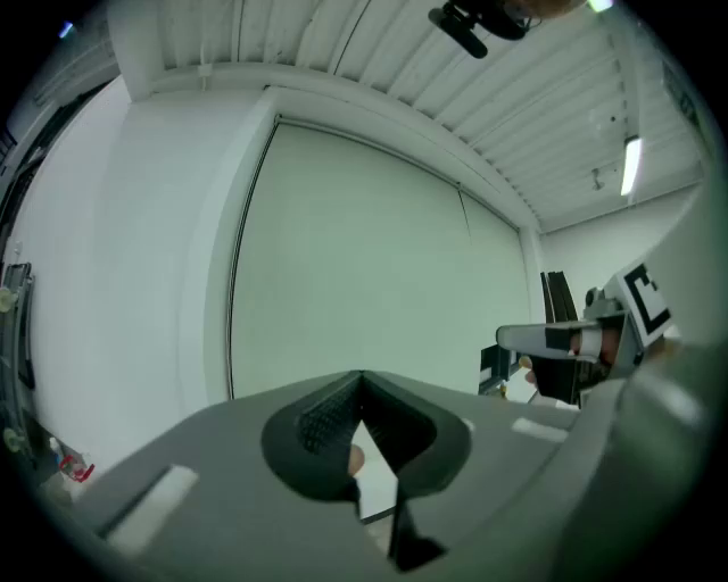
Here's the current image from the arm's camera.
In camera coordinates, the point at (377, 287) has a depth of 0.868 meters.
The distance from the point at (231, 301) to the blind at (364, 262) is 0.629 meters.
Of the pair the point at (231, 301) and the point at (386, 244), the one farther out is the point at (386, 244).
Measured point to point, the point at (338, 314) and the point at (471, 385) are 1.161 meters apart.
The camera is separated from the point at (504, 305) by 1.438 meters.
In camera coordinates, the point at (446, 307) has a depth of 1.054 meters.
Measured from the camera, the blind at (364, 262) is 0.863 meters away.
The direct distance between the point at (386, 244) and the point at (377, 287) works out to 0.254 meters.
